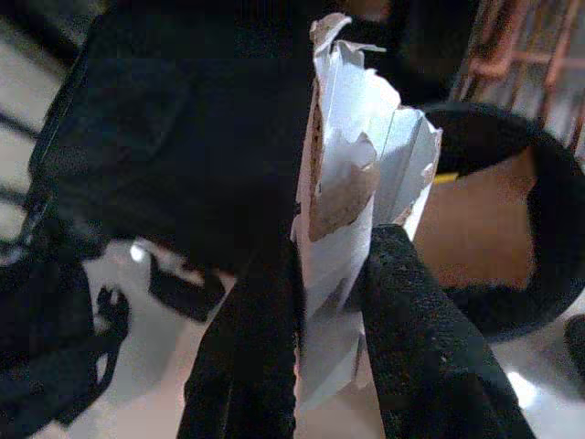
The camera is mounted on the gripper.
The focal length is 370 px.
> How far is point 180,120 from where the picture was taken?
18.1 inches, roughly.
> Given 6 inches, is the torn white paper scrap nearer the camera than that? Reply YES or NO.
YES
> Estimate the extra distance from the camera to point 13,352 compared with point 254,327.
Close to 14.5 inches.
